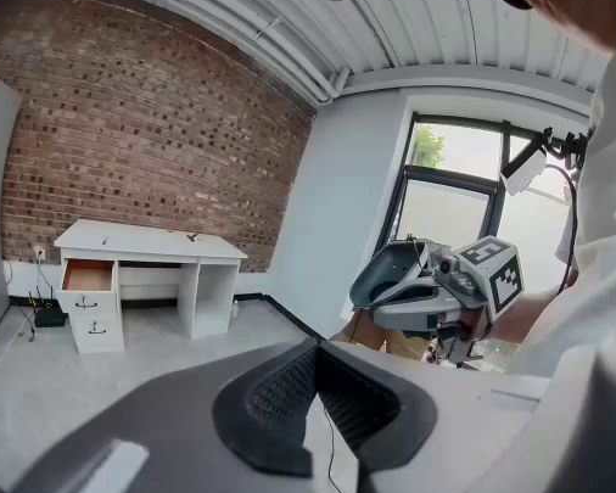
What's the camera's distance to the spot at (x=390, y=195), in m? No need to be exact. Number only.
1.62
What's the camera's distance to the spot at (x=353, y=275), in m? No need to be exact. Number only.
1.68
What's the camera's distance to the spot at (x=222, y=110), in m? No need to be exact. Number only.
1.35
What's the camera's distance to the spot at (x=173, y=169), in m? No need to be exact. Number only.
1.27
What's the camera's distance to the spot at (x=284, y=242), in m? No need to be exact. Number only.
2.23
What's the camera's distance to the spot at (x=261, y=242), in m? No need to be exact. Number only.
2.14
